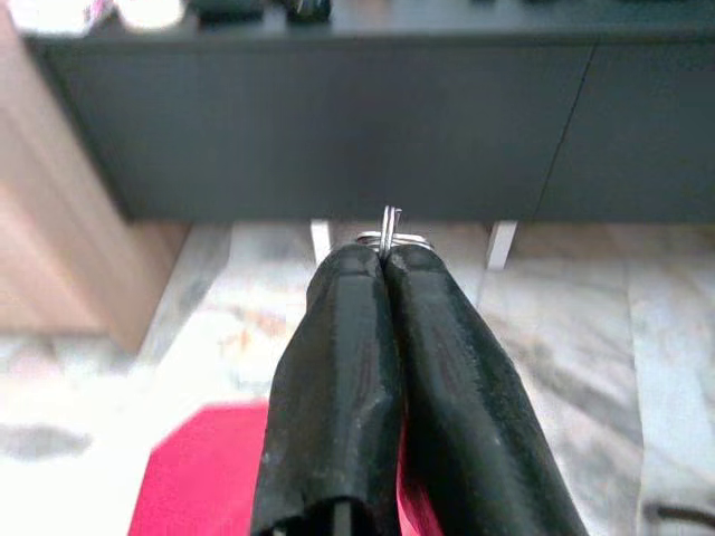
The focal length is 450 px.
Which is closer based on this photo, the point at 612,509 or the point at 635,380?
the point at 612,509

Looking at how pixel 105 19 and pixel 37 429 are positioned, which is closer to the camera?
pixel 105 19

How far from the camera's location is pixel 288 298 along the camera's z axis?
100.9 centimetres

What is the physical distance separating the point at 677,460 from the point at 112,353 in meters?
1.073

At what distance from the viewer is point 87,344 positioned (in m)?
0.945

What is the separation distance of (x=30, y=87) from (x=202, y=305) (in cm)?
51.3

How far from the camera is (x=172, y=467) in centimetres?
33.7

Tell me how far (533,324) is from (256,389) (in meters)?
0.576

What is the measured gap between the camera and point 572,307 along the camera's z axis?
94.9cm

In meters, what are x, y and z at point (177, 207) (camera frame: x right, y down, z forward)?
(-0.326, -0.106, 0.845)

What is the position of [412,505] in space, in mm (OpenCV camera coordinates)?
(9, 33, 61)

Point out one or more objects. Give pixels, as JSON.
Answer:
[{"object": "key ring", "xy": [389, 236]}]

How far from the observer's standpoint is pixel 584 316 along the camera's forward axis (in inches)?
36.71

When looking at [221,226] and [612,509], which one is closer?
[612,509]

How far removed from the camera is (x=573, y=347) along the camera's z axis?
2.911 feet

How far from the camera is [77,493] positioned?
0.750 metres

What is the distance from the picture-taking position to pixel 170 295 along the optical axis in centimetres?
102.7

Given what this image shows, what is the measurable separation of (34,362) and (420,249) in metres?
1.083
